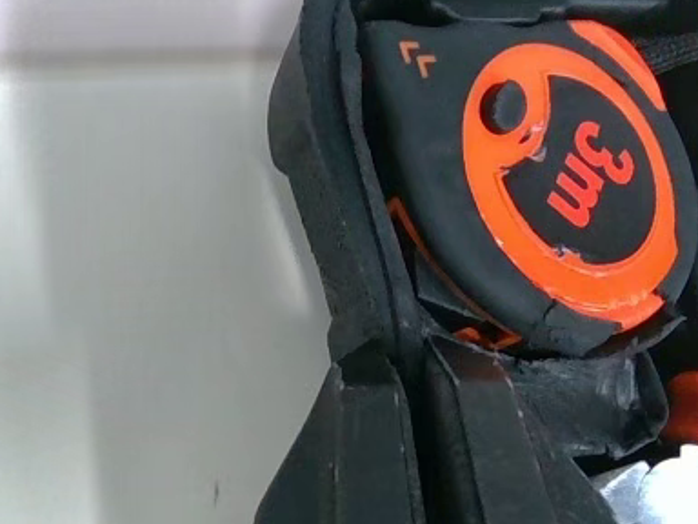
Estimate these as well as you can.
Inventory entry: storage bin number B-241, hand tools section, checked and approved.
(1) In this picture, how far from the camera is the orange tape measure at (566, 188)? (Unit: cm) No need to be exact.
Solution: About 11 centimeters.
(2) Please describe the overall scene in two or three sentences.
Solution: A black and orange tape measure marked "3m" rests in a worn black holder or tray on the right side of the view. Dark gripper jaws extend upward from the bottom edge, and a smooth, pale surface occupies the left side. Part of a red-orange object and a bright, shiny object are visible at the lower right.
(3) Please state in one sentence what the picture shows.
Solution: The picture shows a close view of a black and orange tape measure in a black holder, with dark gripper jaws in front of it.
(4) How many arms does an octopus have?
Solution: An octopus has eight arms.
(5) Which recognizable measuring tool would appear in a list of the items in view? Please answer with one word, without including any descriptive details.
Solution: Tape
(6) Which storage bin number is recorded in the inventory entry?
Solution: The recorded storage bin number is B-241.
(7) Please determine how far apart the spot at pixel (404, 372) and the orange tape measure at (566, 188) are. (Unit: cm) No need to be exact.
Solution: roughly 4 centimeters
